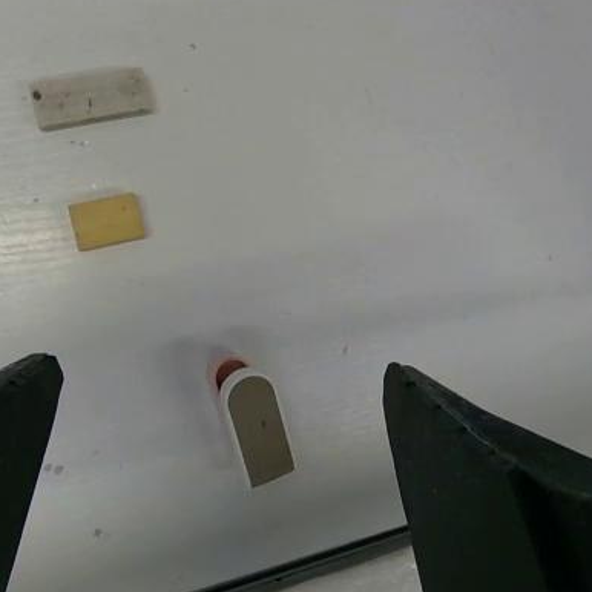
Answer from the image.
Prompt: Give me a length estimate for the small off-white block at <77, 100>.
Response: It's about 2.2 inches long.

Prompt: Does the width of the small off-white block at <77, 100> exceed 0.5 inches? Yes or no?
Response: Yes

